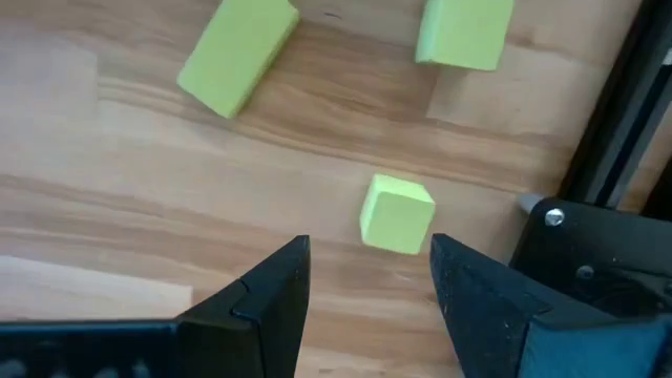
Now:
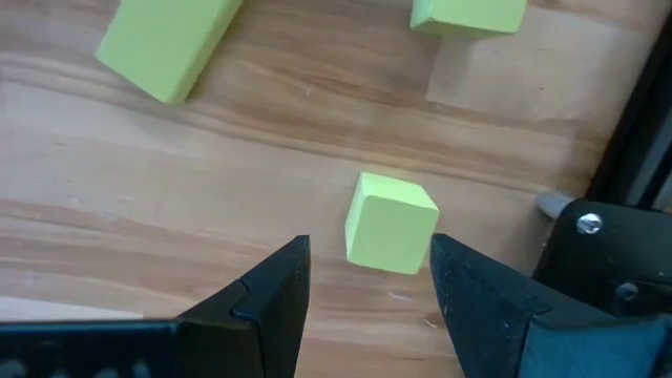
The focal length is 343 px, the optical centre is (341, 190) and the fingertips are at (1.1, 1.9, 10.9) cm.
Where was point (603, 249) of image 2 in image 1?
[567, 239]
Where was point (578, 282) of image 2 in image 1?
[546, 265]
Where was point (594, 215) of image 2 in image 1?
[558, 210]
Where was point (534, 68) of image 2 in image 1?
[514, 94]
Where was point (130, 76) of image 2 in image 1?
[200, 96]
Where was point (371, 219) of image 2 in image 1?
[382, 211]
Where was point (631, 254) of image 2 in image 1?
[591, 244]
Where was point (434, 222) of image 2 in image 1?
[431, 213]
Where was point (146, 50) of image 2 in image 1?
[216, 78]
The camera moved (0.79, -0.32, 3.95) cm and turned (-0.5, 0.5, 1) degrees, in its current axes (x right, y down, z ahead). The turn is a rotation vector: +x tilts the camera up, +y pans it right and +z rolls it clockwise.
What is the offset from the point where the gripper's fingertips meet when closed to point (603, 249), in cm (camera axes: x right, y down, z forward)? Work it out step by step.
In image 1: (567, 239)
Lens distortion: small
With the camera's turn undone = (567, 239) rotated by (0.5, -0.5, -1) degrees = (563, 232)
Shift in x = 563 - 603 = -40 px
Pixels from centre = 563 - 341 = 222 px
Depth = (focal length * move right - pixels from centre * move ahead) / shift = (343 * 0.79 - 222 * 3.95) / (-40) = (270.97 - 876.9) / (-40) = -605.93 / (-40) = 15.1 cm
Right of the camera: about 11.7 cm
Down from the camera: about 2.7 cm
Offset = (right, down, depth) - fingertips = (11.7, 2.7, 15.1) - (1.1, 1.9, 10.9) = (10.6, 0.8, 4.2) cm
Between the fingers? no
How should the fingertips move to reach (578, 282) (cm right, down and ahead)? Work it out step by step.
In image 1: (546, 265)
Lens distortion: small
With the camera's turn undone = (546, 265) rotated by (0.5, -0.5, -1) degrees = (543, 258)
Shift in x = 543 - 578 = -35 px
Pixels from centre = 543 - 341 = 202 px
Depth = (focal length * move right - pixels from centre * move ahead) / shift = (343 * 0.79 - 202 * 3.95) / (-35) = (270.97 - 797.9) / (-35) = -526.93 / (-35) = 15.1 cm
Right of the camera: about 10.6 cm
Down from the camera: about 4.2 cm
Offset = (right, down, depth) - fingertips = (10.6, 4.2, 15.1) - (1.1, 1.9, 10.9) = (9.5, 2.3, 4.2) cm
Between the fingers? no
